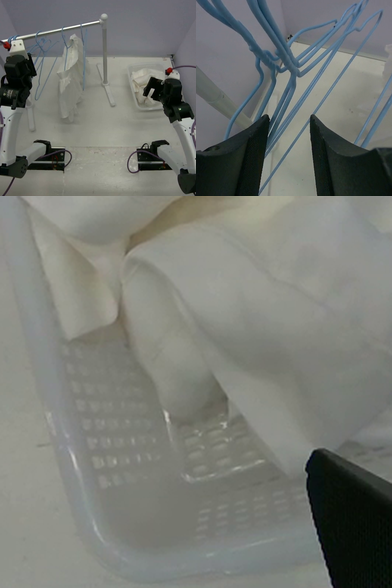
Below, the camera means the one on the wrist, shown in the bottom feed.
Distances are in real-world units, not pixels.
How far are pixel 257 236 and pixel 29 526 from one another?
0.243 m

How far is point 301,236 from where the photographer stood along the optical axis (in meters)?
0.250

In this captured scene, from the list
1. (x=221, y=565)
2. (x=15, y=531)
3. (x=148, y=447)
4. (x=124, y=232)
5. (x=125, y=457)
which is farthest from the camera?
(x=15, y=531)

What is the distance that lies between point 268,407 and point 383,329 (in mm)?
62

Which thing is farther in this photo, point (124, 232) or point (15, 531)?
point (15, 531)

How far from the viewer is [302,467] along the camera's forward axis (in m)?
0.272

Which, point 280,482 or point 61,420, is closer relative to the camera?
point 61,420

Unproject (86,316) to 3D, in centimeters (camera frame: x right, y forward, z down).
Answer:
(-5.8, 30.1, -4.0)

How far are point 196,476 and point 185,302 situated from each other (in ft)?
0.461

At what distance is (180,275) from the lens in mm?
267

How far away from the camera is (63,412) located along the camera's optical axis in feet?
0.933

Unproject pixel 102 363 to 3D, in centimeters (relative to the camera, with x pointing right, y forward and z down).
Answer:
(-5.3, 32.4, -1.6)

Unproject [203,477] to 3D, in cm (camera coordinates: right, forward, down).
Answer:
(0.4, 36.9, 5.4)

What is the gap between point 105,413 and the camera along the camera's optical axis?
315 mm

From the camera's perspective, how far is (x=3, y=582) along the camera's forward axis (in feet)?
1.256

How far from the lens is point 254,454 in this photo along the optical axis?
1.206 feet

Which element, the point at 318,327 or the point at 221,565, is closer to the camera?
the point at 318,327

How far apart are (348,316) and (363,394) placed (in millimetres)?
35

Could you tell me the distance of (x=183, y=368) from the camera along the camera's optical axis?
30.8 cm

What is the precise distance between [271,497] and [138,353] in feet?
0.348

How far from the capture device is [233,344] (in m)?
0.266

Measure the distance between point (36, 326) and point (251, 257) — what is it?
4.48 inches

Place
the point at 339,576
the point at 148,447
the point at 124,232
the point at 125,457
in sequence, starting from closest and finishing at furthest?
the point at 339,576
the point at 124,232
the point at 125,457
the point at 148,447
